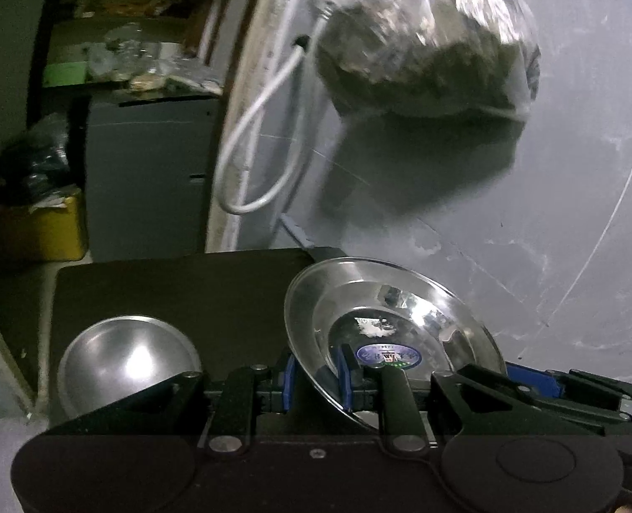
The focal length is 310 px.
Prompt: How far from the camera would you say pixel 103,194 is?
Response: around 85.4 centimeters

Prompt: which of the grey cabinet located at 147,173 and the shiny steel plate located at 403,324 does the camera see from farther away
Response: the grey cabinet

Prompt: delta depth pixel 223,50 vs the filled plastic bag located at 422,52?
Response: around 88.9 centimeters

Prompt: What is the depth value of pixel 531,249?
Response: around 30.3 centimeters

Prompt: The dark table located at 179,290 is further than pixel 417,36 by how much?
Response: around 13.4 centimeters

